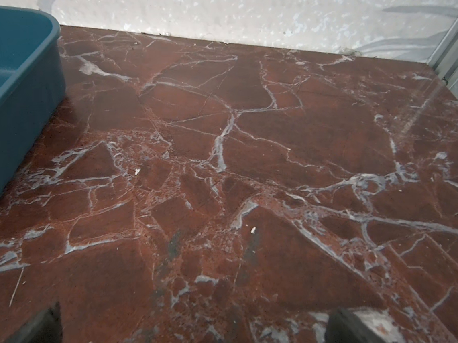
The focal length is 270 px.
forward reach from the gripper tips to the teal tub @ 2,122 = 111 mm
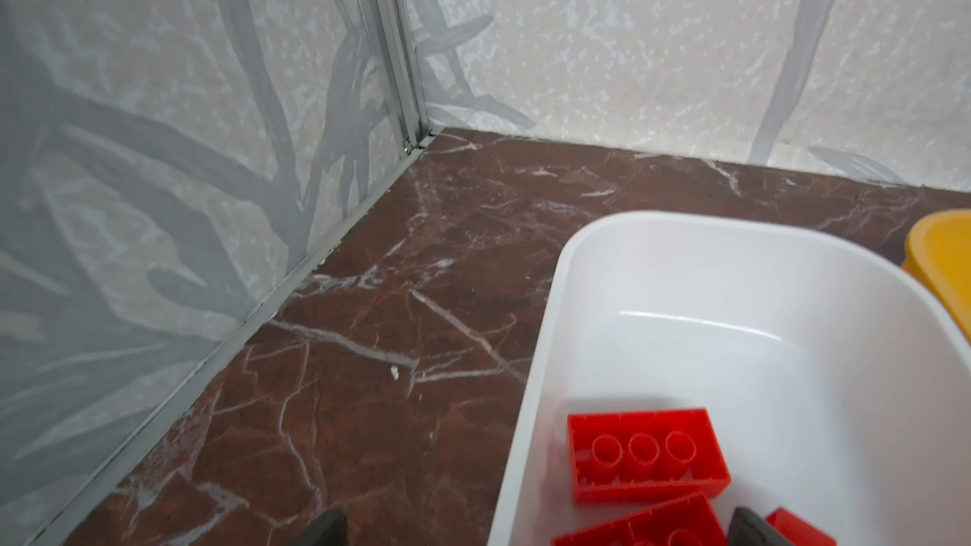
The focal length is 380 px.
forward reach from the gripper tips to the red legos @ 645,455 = 61 mm
